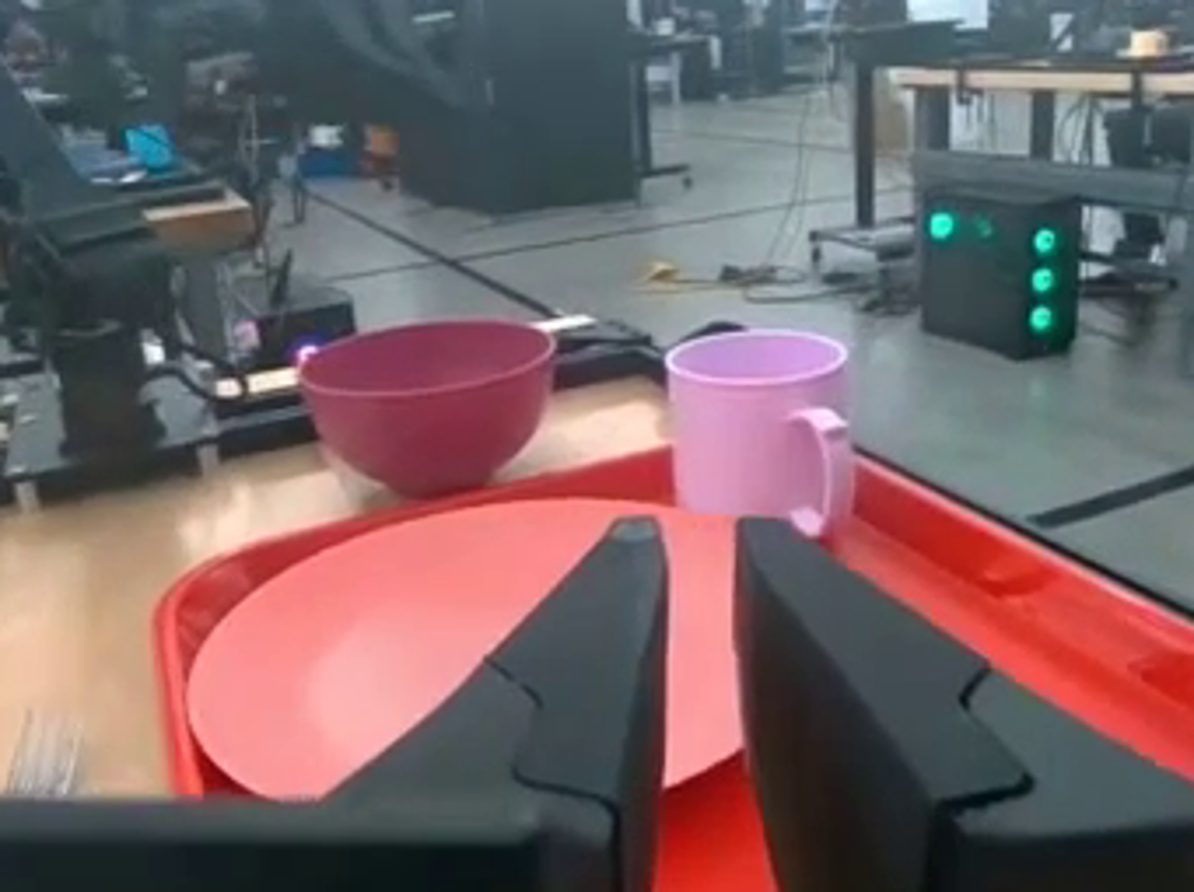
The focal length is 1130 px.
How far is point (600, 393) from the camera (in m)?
0.81
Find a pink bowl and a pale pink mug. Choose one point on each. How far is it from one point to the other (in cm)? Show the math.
Pink bowl: at (411, 418), depth ≈ 61.7 cm
Pale pink mug: at (730, 452), depth ≈ 53.2 cm
Difference across the image ≈ 16.4 cm
Depth difference = 61.7 − 53.2 = 8.5 cm
Straight-line distance = √(difference across the image² + depth difference²) = √(16.4² + 8.5²) = 18.5 cm
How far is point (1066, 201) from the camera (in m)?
3.53
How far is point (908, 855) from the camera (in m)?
0.07
